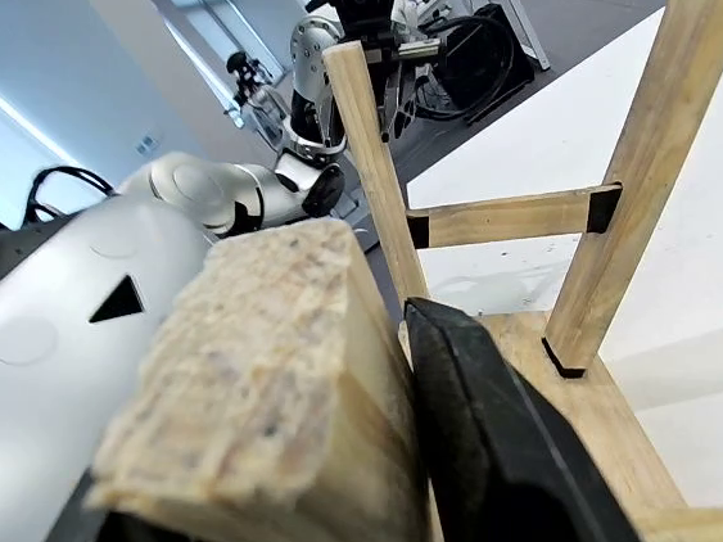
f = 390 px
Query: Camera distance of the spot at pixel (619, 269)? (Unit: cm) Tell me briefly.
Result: About 22.5 cm.
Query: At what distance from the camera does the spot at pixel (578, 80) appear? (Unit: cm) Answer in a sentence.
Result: It's 58.8 cm away.
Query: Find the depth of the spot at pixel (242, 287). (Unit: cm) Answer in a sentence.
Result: It's 6.7 cm away.
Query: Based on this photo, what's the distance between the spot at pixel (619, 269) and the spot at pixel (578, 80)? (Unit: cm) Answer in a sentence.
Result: I get 48.5 cm.
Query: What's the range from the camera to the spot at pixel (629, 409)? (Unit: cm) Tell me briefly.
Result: 25.2 cm.
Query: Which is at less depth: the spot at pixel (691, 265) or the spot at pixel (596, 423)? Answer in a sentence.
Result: The spot at pixel (596, 423) is nearer the lens.
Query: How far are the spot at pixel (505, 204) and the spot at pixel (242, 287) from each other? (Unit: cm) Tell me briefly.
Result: Just about 18.4 cm.
